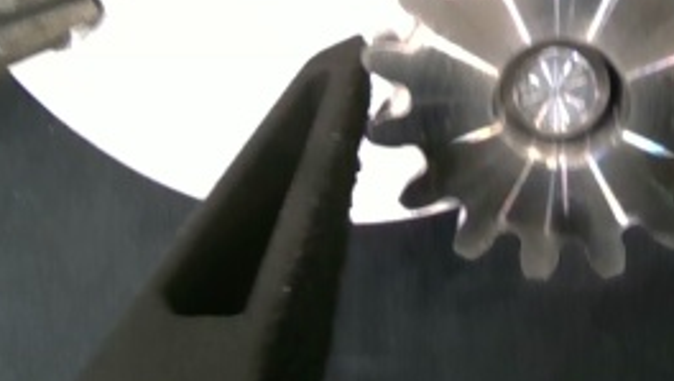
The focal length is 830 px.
> Am I right that the surface at (524,331) is closer to the camera than the surface at (261,320), or not? Return JSON.
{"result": false}
> Find the distance between the point seen at (565,111) and the camera. Answer in cm. Return JSON.
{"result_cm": 9.9}
> closest to cam between the surface at (118,372) and the surface at (233,141)? Return JSON.
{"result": "surface at (118,372)"}
> How far off is the surface at (356,126) from whoever took this picture in cm? Return JSON.
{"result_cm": 11.1}
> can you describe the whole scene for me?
a shiny silver gear with rounded teeth and a round hub sits at the upper right, partly cut off by the edge of the photo. a dark, tapered gripper finger with a recessed slot reaches up from the bottom towards its teeth. behind them there's a bright white area with a curved edge against a dark surface, and a bit of a blurry greyish-brown object shows in the top left corner.
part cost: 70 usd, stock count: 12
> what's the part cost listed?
70 usd
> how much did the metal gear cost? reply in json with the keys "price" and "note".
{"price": null, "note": "can't tell the price from a photo"}
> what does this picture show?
a dark gripper finger pointing up next to a shiny metal gear, with a bright white curved shape and a dark surface behind them.
